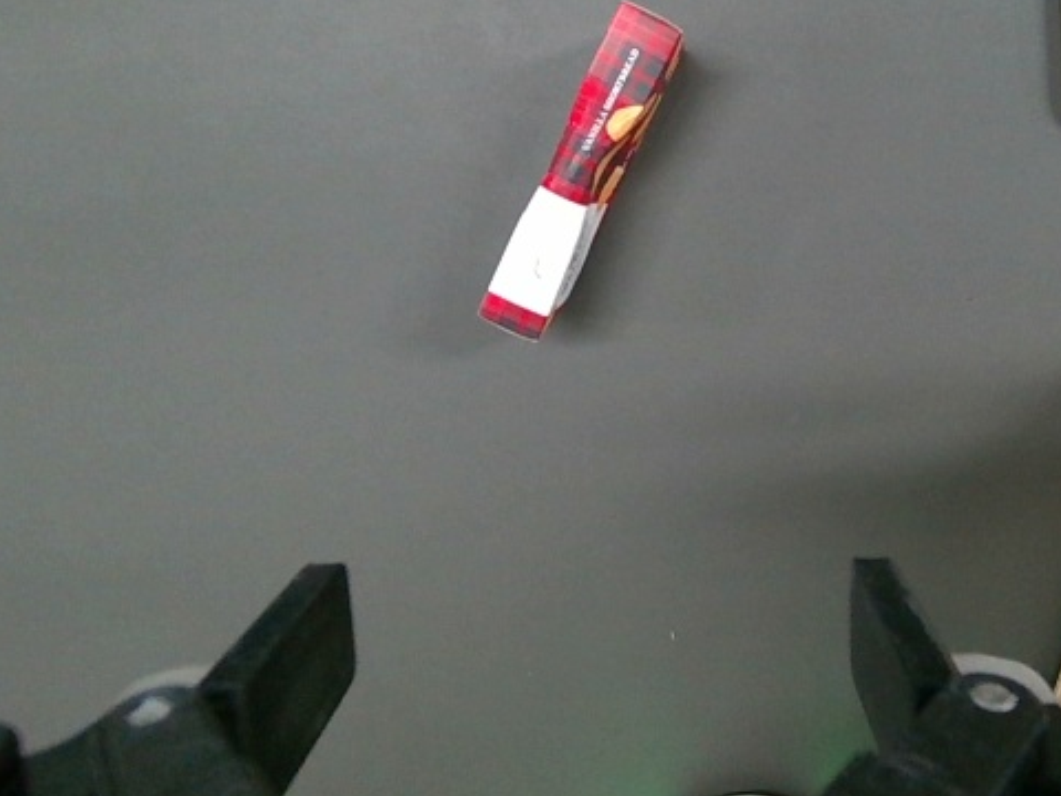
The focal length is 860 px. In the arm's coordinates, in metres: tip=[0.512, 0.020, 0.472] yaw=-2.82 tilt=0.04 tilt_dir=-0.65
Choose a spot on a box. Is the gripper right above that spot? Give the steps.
Box: at (582, 173)
Going straight down, the gripper lands at: (653, 279)
Offset right in the picture ≈ -0.039 m
Offset up in the picture ≈ 0.077 m
Picture right, in the arm's axes = (cos(yaw), sin(yaw)) = (cos(-2.82), sin(-2.82)) = (-0.949, -0.316)
Picture up, in the arm's axes = (-sin(yaw), cos(yaw)) = (0.316, -0.949)
Move = offset right × picture right + offset up × picture up = -0.039 × (-0.949, -0.316) + 0.077 × (0.316, -0.949) = (0.061, -0.061) m
Target = tip + move = (0.512, 0.020) + (0.061, -0.061) = (0.573, -0.041) m
Distance to move = √(0.061² + (-0.061)²) = 0.086 m
Lined up (within 0.02 m)? 0.086 ≥ 0.02, so no
